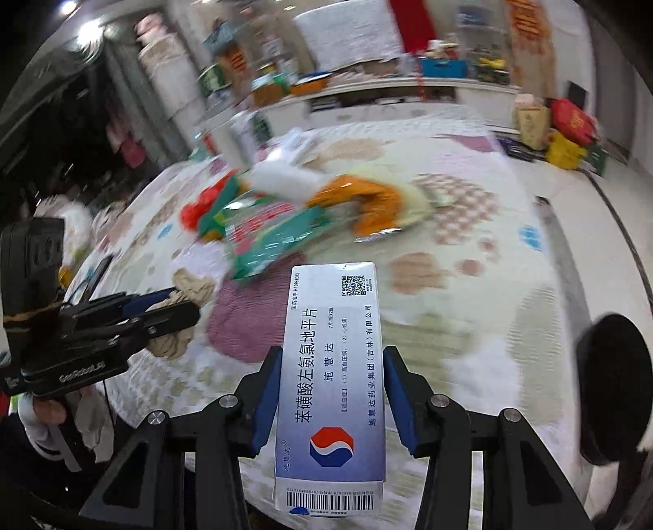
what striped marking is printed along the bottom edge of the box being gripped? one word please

barcode

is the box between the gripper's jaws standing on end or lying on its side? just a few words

standing on end

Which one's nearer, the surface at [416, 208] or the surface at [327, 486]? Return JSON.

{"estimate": "surface at [327, 486]"}

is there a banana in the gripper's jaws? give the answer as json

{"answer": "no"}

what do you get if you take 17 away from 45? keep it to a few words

it's 28

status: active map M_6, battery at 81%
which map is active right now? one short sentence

the active map is M_6.

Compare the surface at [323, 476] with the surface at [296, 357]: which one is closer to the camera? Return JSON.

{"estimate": "surface at [323, 476]"}

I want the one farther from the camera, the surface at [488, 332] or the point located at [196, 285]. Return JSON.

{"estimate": "point located at [196, 285]"}

